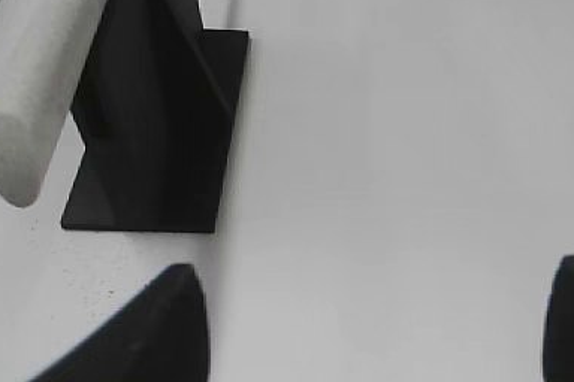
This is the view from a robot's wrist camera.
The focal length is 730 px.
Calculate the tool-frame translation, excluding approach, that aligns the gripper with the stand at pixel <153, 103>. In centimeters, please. Left 10.8 cm / down 4.8 cm
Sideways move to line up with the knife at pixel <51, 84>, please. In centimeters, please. Left 11.0 cm
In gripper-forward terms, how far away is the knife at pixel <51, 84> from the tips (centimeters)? 14.5 cm
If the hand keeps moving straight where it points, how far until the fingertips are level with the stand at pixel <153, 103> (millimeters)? 246 mm
